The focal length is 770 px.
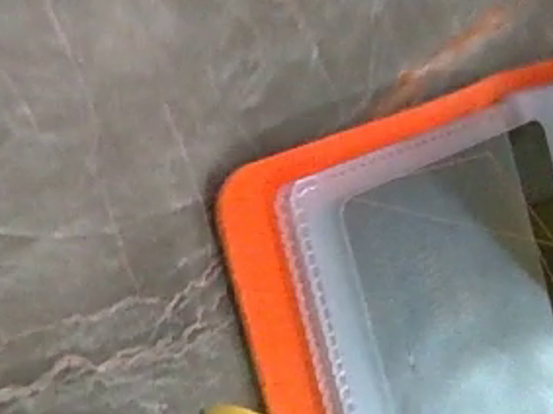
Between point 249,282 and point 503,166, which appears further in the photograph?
point 503,166

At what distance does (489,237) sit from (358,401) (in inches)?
1.55

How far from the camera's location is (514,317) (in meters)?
0.14

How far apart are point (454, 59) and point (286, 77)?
4.5 cm

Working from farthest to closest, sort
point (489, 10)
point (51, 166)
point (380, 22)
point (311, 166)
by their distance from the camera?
point (489, 10)
point (380, 22)
point (311, 166)
point (51, 166)

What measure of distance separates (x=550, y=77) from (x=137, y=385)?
0.363ft

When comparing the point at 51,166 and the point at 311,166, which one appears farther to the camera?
the point at 311,166

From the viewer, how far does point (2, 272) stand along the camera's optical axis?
9.3 centimetres

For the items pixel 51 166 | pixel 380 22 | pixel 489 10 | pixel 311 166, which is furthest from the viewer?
pixel 489 10

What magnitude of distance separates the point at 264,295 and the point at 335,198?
0.061 feet

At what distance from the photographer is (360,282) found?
0.396 feet

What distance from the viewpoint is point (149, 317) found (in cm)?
10.7

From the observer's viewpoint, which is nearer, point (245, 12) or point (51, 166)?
point (51, 166)

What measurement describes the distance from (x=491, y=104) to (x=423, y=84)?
0.01 metres

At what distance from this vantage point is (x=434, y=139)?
0.440 feet

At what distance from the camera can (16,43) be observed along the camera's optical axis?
95 mm

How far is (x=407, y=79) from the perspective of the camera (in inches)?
5.71

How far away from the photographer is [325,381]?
0.12 m

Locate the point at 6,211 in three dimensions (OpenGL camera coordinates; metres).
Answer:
(-0.034, -0.001, -0.094)

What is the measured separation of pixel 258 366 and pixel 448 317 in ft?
0.12

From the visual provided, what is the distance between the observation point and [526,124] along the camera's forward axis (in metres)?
0.15

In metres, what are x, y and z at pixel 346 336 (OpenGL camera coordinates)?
(0.010, -0.019, -0.119)

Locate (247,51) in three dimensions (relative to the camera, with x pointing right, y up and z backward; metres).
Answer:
(-0.005, 0.024, -0.120)
